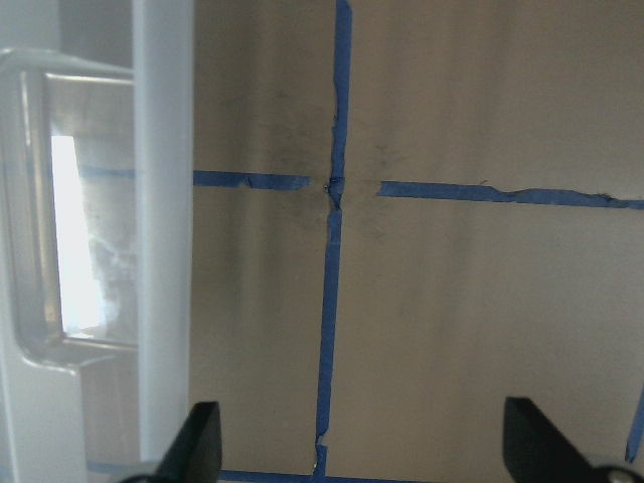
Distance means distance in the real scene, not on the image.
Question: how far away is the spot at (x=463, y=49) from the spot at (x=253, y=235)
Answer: Around 18 cm

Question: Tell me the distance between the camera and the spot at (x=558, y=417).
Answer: Around 35 cm

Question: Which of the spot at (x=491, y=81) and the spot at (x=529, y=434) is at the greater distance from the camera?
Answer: The spot at (x=491, y=81)

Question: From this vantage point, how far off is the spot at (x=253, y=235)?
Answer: Around 31 cm

